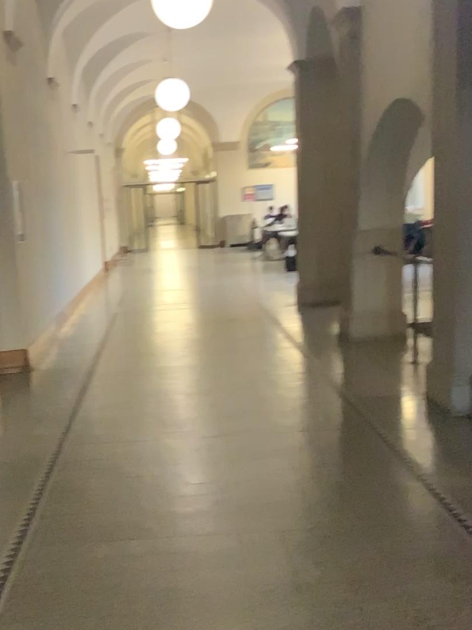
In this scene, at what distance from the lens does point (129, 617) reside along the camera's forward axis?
3387 millimetres

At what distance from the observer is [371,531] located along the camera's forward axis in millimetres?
4190

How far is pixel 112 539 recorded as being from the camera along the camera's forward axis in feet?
13.7

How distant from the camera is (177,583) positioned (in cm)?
369

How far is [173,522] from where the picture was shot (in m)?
4.37

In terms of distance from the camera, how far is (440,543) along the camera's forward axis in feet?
13.1
